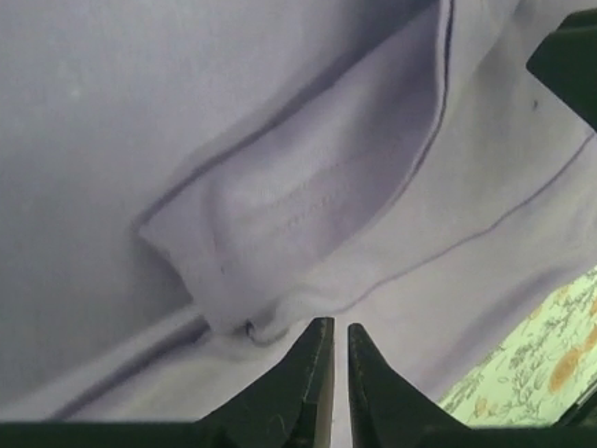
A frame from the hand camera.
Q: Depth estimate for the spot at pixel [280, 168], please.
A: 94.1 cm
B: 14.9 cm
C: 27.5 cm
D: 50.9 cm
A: B
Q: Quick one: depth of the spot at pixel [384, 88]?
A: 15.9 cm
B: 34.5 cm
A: A
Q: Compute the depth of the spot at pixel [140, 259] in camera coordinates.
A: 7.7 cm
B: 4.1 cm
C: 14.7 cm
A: C
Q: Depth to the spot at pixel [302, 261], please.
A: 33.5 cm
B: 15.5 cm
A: B
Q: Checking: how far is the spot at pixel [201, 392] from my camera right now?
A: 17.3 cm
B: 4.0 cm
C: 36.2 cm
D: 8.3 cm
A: A
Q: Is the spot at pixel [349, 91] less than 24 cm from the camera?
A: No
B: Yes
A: B
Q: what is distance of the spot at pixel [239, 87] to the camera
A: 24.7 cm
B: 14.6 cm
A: B
